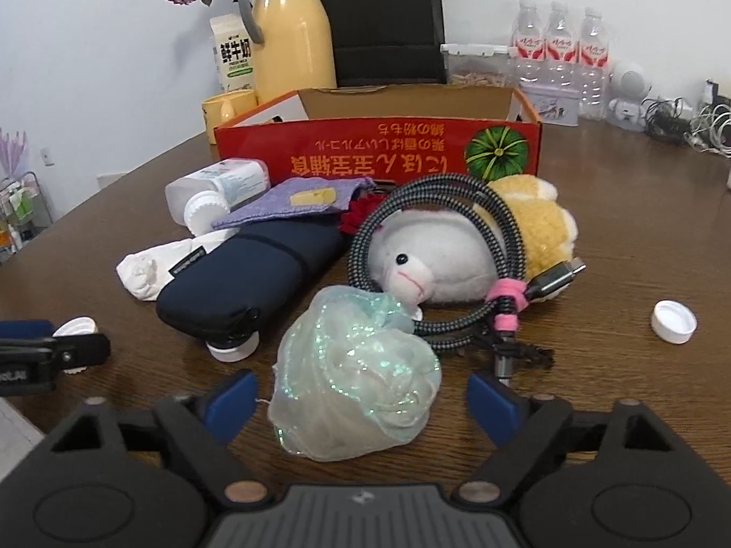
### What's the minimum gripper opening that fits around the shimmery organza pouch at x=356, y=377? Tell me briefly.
Probably around 6.2 cm.

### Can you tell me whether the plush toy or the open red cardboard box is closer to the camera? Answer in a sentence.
That's the plush toy.

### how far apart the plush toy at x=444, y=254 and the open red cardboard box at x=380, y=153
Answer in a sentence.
My estimate is 18.9 cm.

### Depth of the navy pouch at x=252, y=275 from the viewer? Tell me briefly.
Roughly 21.3 cm from the viewpoint.

